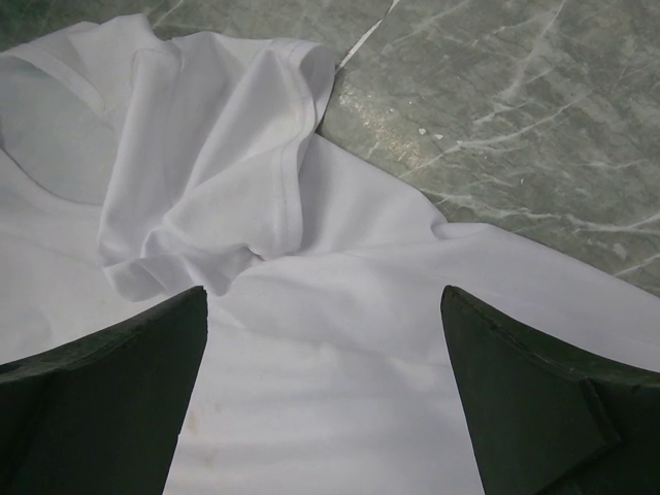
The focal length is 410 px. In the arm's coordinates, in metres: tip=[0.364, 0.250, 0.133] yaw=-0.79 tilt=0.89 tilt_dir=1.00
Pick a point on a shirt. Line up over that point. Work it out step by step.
Shirt: pixel (206, 155)
Going straight down, the gripper lands at: (372, 274)
Error right in the picture ~ -0.109 m
Error up in the picture ~ 0.076 m
Picture right, in the arm's axes = (cos(yaw), sin(yaw)) = (cos(-0.79), sin(-0.79)) = (0.704, -0.710)
Picture up, in the arm's axes = (-sin(yaw), cos(yaw)) = (0.710, 0.704)
Move = error right * picture right + error up * picture up = -0.109 * (0.704, -0.710) + 0.076 * (0.710, 0.704) = (-0.023, 0.131) m
Target = tip + move = (0.364, 0.250) + (-0.023, 0.131) = (0.341, 0.381) m
Distance to move = sqrt((-0.023)**2 + 0.131**2) = 0.133 m
Lined up to begin with (within 0.02 m)? 0.133 >= 0.02, so no
